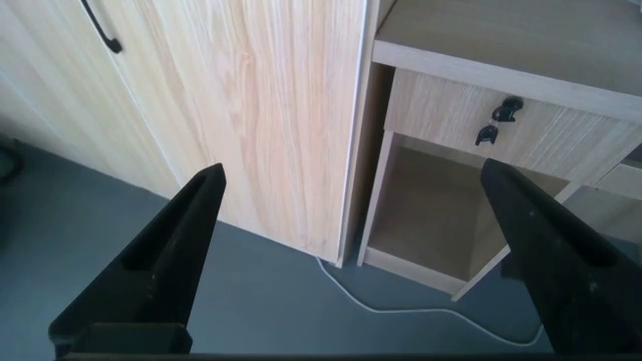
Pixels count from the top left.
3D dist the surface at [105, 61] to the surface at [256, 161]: 298 mm
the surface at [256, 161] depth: 624 mm
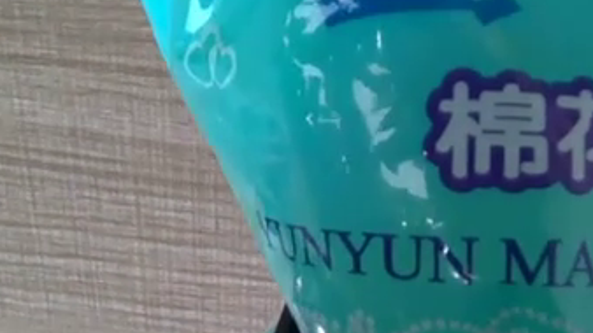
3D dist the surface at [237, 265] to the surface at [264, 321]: 20 mm
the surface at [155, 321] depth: 182 mm
